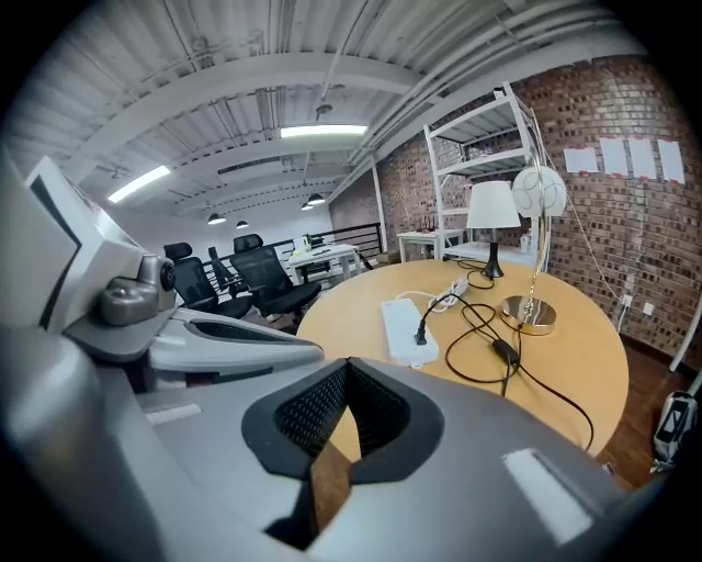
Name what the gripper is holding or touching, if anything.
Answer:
Nothing that can be seen
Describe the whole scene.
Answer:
A round wooden table holds two lamps, a white power strip and some tangled cords, with the gripper in the foreground. Behind it is an office-like room with black chairs, white desks, a white shelving unit and a brick wall with papers on it. Bright lights hang from a white ribbed ceiling.
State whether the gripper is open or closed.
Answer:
Closed, with the fingertips together
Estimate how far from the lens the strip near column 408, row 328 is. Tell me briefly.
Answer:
Depth: 34 centimetres.
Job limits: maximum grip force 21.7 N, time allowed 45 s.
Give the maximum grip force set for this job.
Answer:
21.7 N
